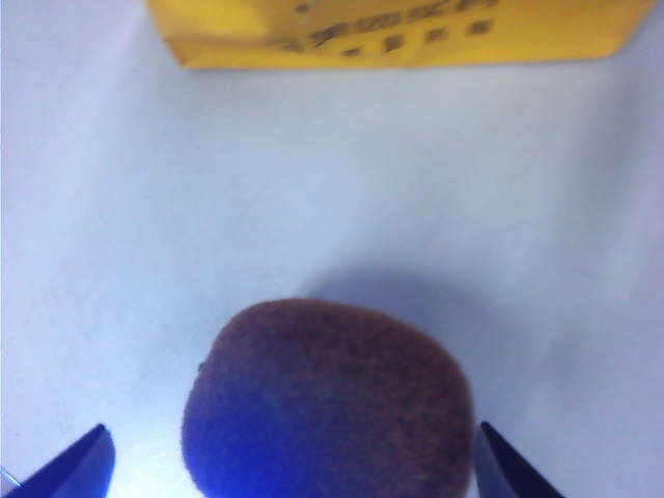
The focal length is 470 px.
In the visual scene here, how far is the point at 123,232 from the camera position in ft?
0.561

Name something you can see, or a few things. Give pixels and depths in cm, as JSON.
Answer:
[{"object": "kiwifruit", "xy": [326, 399], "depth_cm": 9.9}]

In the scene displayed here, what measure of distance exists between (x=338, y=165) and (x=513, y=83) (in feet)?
0.213

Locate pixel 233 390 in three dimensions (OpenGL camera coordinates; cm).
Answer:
(-2.3, -3.1, -10.3)

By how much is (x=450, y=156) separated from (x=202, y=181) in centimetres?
8.8

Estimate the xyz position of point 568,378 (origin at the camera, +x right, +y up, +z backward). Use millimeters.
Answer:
(68, -39, -141)

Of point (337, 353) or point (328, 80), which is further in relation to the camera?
point (328, 80)

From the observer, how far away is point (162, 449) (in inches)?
6.10

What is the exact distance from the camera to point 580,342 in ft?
0.468

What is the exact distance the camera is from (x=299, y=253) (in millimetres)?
160

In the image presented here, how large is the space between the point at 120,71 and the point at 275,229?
3.57 inches

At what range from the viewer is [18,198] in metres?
0.180

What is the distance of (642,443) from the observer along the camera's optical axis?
13.5 centimetres

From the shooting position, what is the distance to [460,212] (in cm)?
15.5

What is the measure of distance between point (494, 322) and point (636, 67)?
0.317 feet

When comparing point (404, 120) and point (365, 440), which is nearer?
point (365, 440)

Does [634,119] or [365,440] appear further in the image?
[634,119]

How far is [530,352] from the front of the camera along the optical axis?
0.144 meters
